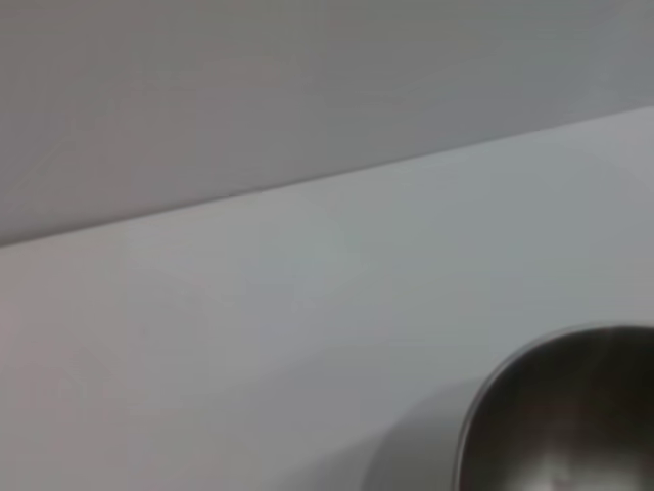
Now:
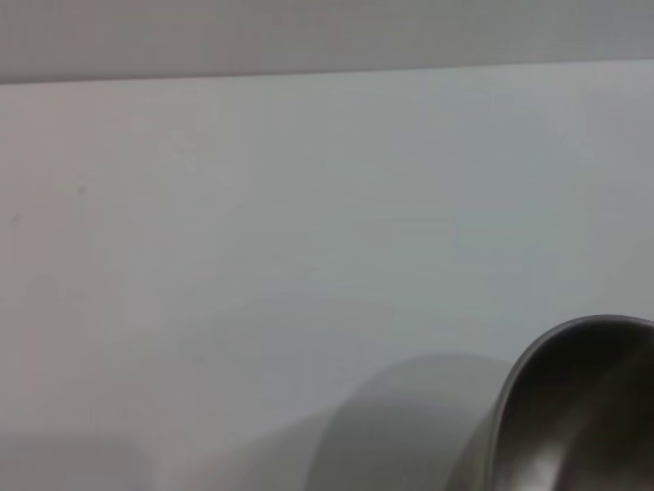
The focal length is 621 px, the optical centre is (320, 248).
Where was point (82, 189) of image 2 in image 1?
[197, 299]
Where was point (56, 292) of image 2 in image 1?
[185, 391]
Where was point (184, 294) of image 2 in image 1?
[292, 380]
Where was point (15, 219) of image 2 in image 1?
[146, 332]
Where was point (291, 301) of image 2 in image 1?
[389, 376]
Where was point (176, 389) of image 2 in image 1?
[295, 469]
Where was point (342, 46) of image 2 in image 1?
[408, 134]
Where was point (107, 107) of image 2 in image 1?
[210, 224]
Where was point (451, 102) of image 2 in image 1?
[520, 165]
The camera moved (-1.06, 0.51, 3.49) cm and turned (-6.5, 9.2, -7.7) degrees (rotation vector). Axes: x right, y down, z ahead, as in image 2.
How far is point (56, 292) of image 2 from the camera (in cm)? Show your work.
Match in image 1: (185, 391)
Lens distortion: small
Without the rotation = (185, 391) rotated by (6.5, -9.2, 7.7) degrees = (65, 297)
Parallax in x = 65 − 56 = 9 px, too small to triangulate
Depth ≈ 29.5 cm
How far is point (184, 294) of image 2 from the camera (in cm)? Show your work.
Match in image 1: (292, 380)
Lens distortion: small
Without the rotation = (292, 380) rotated by (6.5, -9.2, 7.7) degrees = (179, 298)
Parallax in x = 179 − 184 = -5 px, too small to triangulate
Depth ≈ 31.5 cm
